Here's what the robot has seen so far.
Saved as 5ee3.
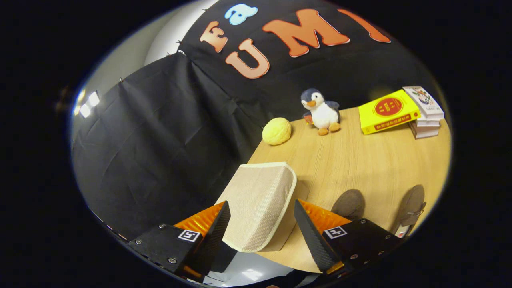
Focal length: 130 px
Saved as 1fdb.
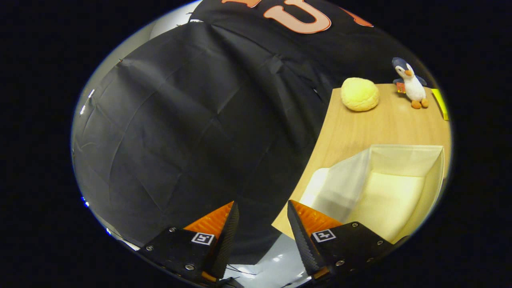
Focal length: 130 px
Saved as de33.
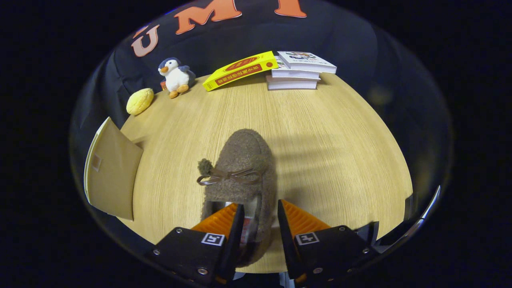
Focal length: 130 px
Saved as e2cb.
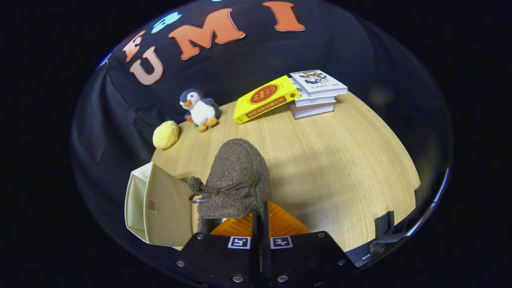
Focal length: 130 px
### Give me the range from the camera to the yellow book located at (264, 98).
44.4 cm

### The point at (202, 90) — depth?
67.0 cm

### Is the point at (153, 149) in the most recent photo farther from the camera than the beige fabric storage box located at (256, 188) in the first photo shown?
yes

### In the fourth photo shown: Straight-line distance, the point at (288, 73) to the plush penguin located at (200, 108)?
48.4 cm

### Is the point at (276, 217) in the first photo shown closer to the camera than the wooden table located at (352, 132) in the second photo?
yes

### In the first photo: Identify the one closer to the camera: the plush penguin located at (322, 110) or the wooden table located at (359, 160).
the wooden table

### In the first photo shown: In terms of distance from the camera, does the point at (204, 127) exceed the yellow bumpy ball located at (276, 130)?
yes

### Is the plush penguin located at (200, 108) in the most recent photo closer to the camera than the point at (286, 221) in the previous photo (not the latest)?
no

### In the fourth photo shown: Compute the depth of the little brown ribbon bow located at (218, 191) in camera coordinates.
12.7 cm

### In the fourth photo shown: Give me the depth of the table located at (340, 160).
30.5 cm

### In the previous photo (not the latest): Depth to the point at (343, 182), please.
19.0 cm

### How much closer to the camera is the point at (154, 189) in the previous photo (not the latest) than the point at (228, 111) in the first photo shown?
88.5 cm

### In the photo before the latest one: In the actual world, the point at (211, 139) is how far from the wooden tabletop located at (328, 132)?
25.4 cm

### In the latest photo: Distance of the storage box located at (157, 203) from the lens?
21.4 cm

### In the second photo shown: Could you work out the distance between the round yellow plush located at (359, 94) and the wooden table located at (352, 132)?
16.9 cm

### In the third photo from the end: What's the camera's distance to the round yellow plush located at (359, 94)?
32.2 cm

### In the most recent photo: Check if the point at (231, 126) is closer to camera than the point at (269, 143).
no

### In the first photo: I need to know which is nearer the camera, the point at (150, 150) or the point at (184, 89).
the point at (150, 150)

